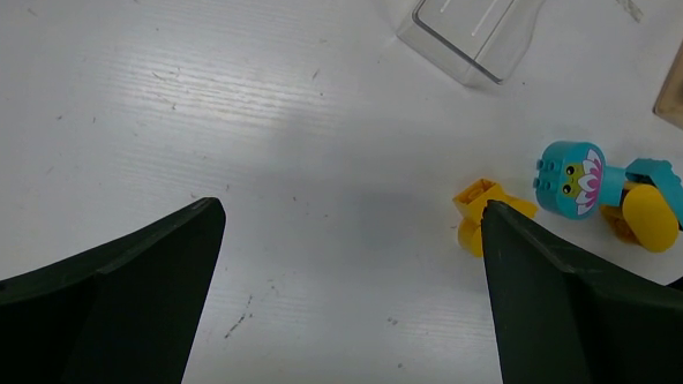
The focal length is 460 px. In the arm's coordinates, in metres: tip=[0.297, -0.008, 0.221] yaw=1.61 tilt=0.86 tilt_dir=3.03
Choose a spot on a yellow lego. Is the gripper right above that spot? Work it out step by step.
Yellow lego: pixel (472, 201)
Spot straight below the gripper: (309, 170)
Error right in the picture ≈ 0.125 m
Error up in the picture ≈ -0.023 m
Picture right, in the arm's axes = (cos(yaw), sin(yaw)) = (cos(1.61), sin(1.61)) = (-0.039, 0.999)
Picture up, in the arm's axes = (-sin(yaw), cos(yaw)) = (-0.999, -0.039)
Move = error right × picture right + error up × picture up = 0.125 × (-0.039, 0.999) + (-0.023) × (-0.999, -0.039) = (0.018, 0.126) m
Target = tip + move = (0.297, -0.008) + (0.018, 0.126) = (0.315, 0.118) m
Length of the move = √(0.018² + 0.126²) = 0.127 m
Lined up (within 0.02 m)? 0.127 ≥ 0.02, so no
